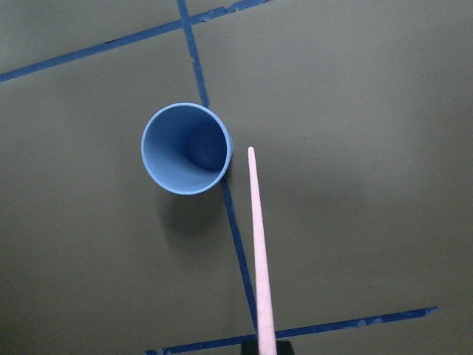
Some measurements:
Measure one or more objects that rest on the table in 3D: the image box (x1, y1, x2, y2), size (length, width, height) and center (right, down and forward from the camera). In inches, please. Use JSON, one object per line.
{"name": "blue cup", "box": [141, 103, 232, 195], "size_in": [3.2, 3.0, 4.0], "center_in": [-1.7, -1.3, 14.3]}

